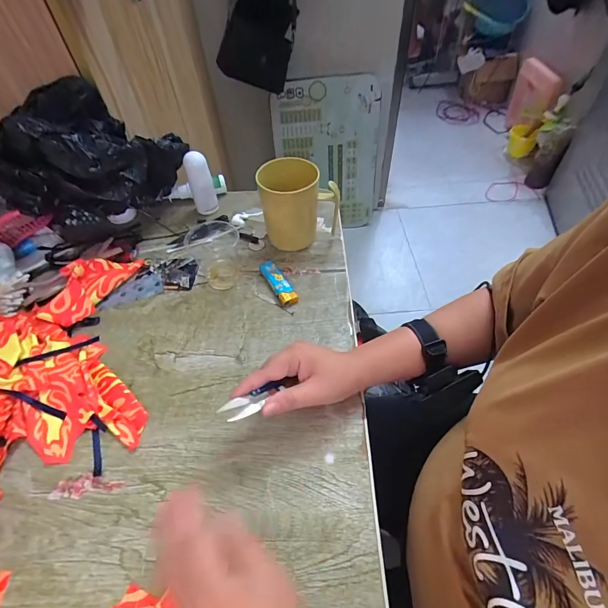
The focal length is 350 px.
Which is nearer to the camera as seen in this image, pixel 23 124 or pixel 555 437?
pixel 555 437

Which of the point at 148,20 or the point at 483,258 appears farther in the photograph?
the point at 483,258

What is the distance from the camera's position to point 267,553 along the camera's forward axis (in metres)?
0.303

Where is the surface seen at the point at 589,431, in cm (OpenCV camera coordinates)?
(15.3, 6.8, 19.0)

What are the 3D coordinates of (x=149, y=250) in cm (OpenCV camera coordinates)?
(-23.8, -8.2, 54.5)

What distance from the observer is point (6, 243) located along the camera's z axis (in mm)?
511

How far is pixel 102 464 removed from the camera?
0.353m

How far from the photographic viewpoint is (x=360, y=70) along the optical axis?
1.281 meters

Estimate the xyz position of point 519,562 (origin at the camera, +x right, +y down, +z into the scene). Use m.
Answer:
(0.124, 0.149, 0.204)

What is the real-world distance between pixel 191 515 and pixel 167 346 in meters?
0.224

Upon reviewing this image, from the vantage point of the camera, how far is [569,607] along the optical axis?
178 millimetres

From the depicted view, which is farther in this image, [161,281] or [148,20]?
[148,20]

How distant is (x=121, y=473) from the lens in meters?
0.348

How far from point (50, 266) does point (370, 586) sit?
22.09 inches

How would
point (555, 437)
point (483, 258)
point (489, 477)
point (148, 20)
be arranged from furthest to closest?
1. point (483, 258)
2. point (148, 20)
3. point (489, 477)
4. point (555, 437)

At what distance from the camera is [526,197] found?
1750 mm

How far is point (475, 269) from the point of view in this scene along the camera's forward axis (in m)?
1.512

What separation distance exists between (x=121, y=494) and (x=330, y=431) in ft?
0.685

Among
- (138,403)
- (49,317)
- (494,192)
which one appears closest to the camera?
(138,403)

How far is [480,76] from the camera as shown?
7.473 feet

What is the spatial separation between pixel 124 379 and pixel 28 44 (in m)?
0.459

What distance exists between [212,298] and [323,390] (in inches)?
8.65

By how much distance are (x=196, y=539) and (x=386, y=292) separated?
1233 mm
